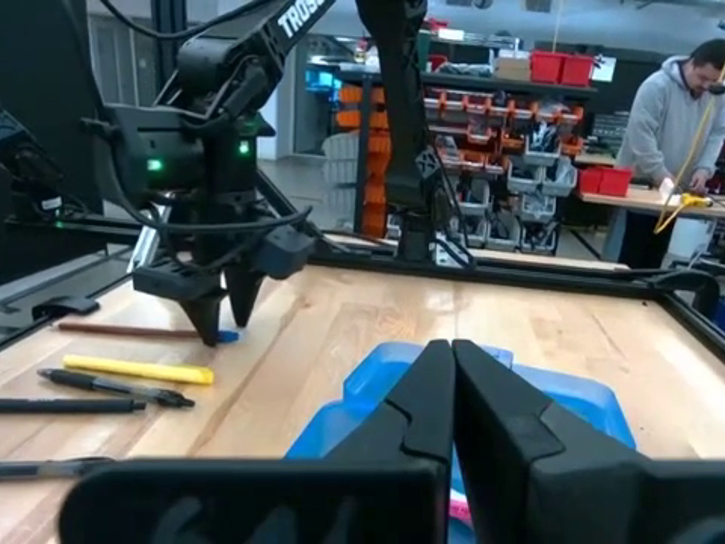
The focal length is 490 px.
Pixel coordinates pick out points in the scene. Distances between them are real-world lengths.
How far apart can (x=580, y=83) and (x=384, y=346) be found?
218.2 cm

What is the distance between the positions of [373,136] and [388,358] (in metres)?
2.378

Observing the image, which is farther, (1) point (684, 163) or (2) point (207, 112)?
(1) point (684, 163)

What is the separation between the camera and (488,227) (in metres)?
2.385

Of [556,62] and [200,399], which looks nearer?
[200,399]

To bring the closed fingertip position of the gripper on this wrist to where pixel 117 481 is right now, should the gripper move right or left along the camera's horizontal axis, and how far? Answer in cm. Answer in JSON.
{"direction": "left", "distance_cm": 3.7}

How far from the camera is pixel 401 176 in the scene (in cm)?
66.8

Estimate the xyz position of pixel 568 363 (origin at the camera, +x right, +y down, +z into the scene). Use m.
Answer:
(0.224, 0.099, 0.513)

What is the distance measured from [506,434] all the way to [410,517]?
0.106 feet

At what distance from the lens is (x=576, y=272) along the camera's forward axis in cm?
75.6

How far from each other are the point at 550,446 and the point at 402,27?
579 mm

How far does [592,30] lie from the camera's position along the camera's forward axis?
14.432 ft

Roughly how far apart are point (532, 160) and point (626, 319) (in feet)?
5.715

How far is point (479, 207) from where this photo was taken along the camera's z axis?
2.359m

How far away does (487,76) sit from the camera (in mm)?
2274

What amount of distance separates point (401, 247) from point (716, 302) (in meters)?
0.483

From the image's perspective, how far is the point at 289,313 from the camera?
1.916 ft

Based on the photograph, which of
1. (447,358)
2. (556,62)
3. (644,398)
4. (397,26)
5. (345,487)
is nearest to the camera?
(345,487)

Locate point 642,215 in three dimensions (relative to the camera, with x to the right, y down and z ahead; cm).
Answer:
(148.0, -30.0, 246.8)

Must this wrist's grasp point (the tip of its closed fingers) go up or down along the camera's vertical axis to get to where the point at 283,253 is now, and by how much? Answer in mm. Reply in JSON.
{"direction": "up", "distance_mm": 36}

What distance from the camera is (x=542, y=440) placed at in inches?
2.35

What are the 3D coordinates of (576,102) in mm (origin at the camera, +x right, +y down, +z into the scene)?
(1009, -802, 2231)

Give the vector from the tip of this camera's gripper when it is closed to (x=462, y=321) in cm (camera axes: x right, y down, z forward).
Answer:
(10.5, 4.2, 49.0)

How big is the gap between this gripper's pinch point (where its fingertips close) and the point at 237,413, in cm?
33.0

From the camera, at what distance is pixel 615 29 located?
4367mm

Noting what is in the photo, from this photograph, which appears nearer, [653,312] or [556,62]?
[653,312]

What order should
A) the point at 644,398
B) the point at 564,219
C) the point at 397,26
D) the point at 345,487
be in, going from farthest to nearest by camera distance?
the point at 564,219, the point at 397,26, the point at 644,398, the point at 345,487
